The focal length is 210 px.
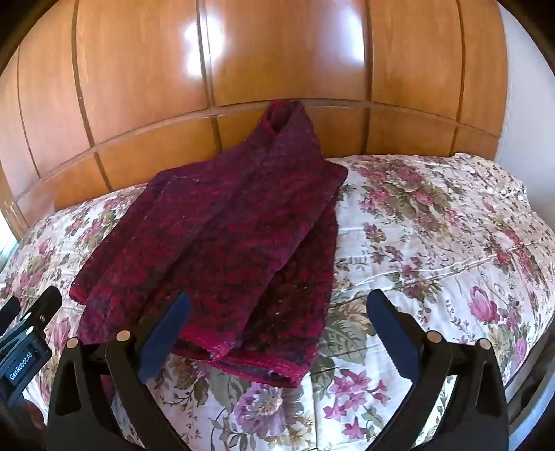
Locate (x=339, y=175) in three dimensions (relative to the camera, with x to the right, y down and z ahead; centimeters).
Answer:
(10.2, -9.2, 32.6)

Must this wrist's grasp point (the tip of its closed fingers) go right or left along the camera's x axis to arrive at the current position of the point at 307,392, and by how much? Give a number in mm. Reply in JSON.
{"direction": "right", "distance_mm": 24}

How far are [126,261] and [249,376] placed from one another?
0.182 metres

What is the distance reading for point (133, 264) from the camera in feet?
0.596

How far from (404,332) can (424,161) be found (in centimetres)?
58.3

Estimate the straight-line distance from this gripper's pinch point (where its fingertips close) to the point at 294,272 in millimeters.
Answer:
76

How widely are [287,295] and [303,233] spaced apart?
0.088 meters

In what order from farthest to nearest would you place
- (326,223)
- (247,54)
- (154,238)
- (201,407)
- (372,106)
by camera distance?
1. (372,106)
2. (247,54)
3. (326,223)
4. (154,238)
5. (201,407)

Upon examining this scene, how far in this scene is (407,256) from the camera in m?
0.242

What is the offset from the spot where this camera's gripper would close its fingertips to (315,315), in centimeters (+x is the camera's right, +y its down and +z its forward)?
(2.9, 3.0, 2.9)

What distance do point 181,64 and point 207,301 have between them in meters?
0.491

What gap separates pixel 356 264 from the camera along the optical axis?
0.786ft

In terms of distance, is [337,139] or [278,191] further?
[337,139]

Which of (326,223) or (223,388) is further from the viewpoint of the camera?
(326,223)

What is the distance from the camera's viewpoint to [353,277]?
0.225 meters

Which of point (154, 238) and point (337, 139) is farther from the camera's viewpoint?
point (337, 139)

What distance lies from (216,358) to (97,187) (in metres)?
0.687

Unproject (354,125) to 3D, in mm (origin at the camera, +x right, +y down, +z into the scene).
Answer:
(202, -278, 477)

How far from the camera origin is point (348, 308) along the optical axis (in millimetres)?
197

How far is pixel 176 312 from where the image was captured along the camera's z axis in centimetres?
8.6

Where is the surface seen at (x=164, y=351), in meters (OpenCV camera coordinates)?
(-0.048, 0.051, 0.070)

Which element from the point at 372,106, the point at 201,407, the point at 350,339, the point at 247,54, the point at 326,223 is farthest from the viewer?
the point at 372,106

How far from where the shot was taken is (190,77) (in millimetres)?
357

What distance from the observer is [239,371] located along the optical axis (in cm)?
14.4

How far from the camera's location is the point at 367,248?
0.259 meters

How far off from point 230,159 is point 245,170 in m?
0.088

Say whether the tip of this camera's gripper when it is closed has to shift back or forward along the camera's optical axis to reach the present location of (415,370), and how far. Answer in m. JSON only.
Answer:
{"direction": "back", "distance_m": 0.076}
